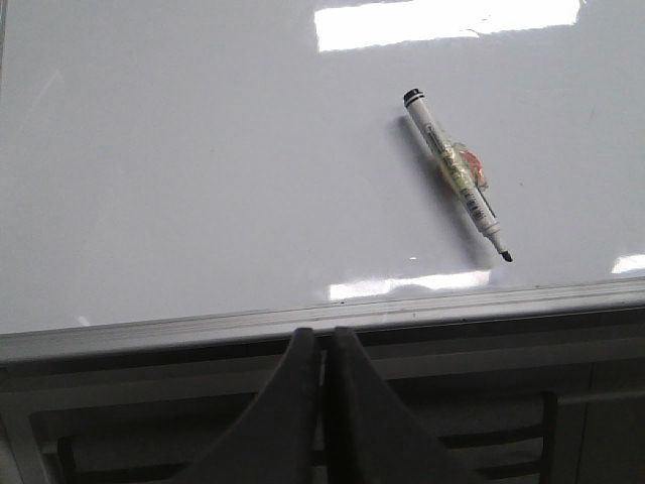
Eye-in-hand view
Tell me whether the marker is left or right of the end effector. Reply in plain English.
Compared with the jaws, the marker is off to the right.
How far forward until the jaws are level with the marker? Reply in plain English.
Depth-wise, along the approach, the marker lies in front of the fingers by 24cm.
